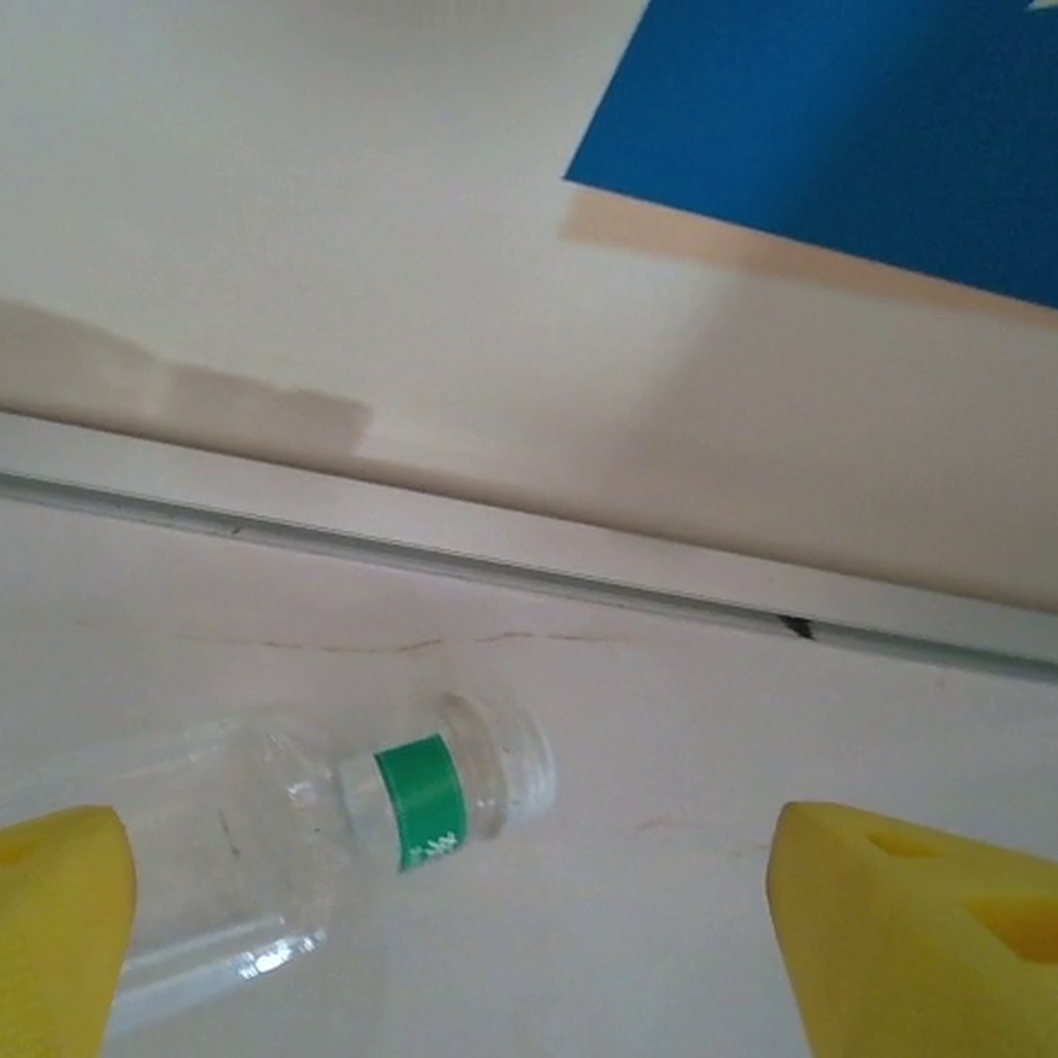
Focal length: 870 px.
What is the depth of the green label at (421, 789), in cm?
21.2
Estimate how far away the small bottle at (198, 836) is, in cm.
23.1
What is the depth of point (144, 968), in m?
0.221
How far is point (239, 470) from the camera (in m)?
0.285
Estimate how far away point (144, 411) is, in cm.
27.7
